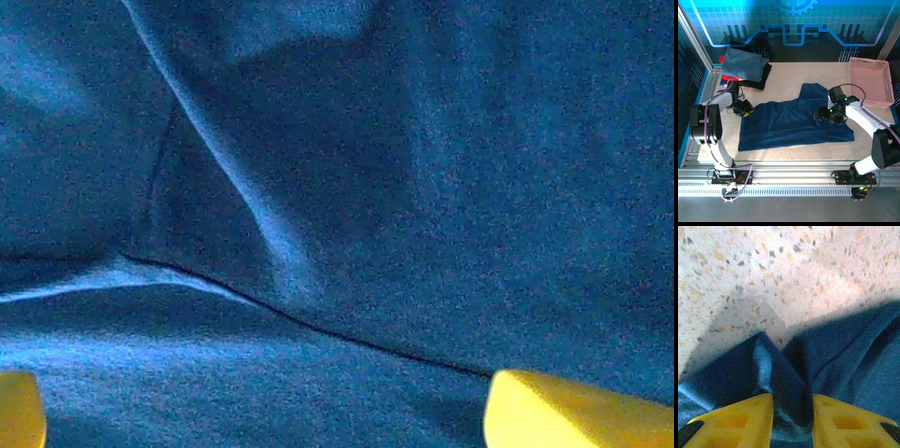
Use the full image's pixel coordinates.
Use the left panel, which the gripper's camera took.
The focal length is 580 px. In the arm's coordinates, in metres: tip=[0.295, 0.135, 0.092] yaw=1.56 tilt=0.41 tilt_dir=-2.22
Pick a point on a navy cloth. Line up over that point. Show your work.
Navy cloth: at (267, 93)
Spot straight below the gripper: (350, 252)
Gap right in the picture ≈ -0.023 m
Gap up in the picture ≈ 0.044 m
Picture right, in the arm's axes = (cos(yaw), sin(yaw)) = (cos(1.56), sin(1.56)) = (0.011, 1.000)
Picture up, in the arm's axes = (-sin(yaw), cos(yaw)) = (-1.000, 0.011)
Move = gap right × picture right + gap up × picture up = -0.023 × (0.011, 1.000) + 0.044 × (-1.000, 0.011) = (-0.044, -0.023) m
New position = tip + move = (0.295, 0.135) + (-0.044, -0.023) = (0.251, 0.112) m
Length of the move = √((-0.044)² + (-0.023)²) = 0.050 m
Lined up before the move (within 0.02 m)? 0.050 ≥ 0.02, so no
